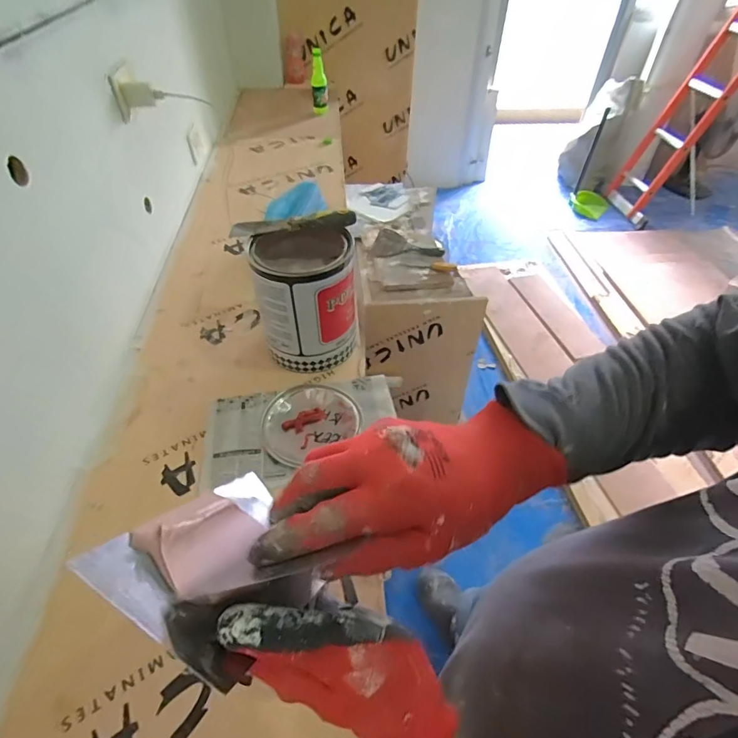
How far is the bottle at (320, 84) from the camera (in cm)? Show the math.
Endpoints: (316, 46), (320, 113)
Real size ≈ 24.7 cm
Size in pixels = √((320 − 316)² + (113 − 46)²) = 67 px
Focal length ≈ 430 px
Distance = focal length × real size / size in pixels = 430 × 24.7 / 67 = 158.5 cm
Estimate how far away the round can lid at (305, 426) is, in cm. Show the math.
Endpoints: (264, 451), (354, 401)
Real size ≈ 16.1 cm
Size in pixels = √((354 − 264)² + (451 − 401)²) = 103 px
Distance = focal length × real size / size in pixels = 430 × 16.1 / 103 = 67.2 cm
